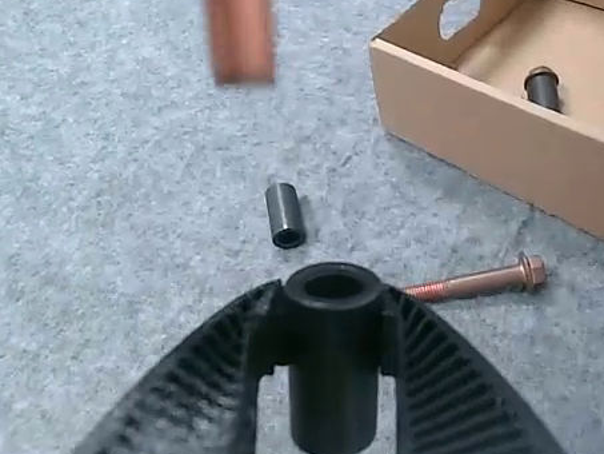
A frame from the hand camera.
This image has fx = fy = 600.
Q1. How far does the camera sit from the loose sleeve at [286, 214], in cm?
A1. I'd estimate 31.2 cm.

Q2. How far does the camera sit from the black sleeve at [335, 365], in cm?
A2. I'd estimate 12.1 cm.

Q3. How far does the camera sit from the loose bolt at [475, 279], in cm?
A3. I'd estimate 28.2 cm.

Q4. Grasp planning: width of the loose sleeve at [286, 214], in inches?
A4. It's about 0.7 in across.

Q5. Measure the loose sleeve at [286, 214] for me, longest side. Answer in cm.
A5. Best guess, 3.6 cm.

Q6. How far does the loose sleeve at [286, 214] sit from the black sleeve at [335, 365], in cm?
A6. It's about 19.6 cm.

